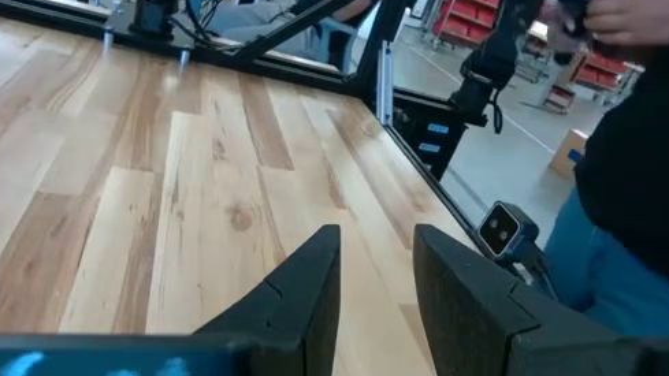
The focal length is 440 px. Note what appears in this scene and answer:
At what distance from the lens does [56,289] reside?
26.7cm

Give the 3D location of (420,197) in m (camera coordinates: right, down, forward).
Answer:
(0.103, 0.011, 0.529)

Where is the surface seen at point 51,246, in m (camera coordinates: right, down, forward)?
(-0.185, 0.038, 0.292)

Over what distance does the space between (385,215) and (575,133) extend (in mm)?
3694

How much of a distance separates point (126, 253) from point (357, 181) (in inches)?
10.68

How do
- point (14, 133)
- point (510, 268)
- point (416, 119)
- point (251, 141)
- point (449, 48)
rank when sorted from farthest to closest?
point (449, 48)
point (416, 119)
point (251, 141)
point (510, 268)
point (14, 133)

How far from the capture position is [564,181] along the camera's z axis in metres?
3.615

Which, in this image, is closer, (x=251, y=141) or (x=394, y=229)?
(x=394, y=229)

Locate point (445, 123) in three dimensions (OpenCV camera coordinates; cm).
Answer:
(21.9, -12.7, 86.7)

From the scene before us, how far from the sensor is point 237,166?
0.459 m

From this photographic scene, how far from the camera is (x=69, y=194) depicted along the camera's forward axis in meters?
0.339

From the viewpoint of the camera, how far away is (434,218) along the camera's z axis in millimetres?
494

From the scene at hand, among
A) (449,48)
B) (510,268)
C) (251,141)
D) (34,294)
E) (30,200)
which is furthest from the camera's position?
(449,48)

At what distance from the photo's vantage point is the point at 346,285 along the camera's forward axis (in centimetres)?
35.3

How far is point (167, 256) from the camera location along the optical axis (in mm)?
319

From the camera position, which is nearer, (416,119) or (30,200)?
(30,200)

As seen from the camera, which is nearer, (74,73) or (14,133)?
(14,133)

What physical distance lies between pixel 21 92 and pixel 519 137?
452.3 cm

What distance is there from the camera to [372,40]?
0.741 metres

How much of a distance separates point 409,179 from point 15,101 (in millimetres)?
432

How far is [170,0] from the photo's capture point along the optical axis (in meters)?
0.643

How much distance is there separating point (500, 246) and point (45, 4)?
0.704m

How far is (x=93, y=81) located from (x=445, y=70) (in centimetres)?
376.1
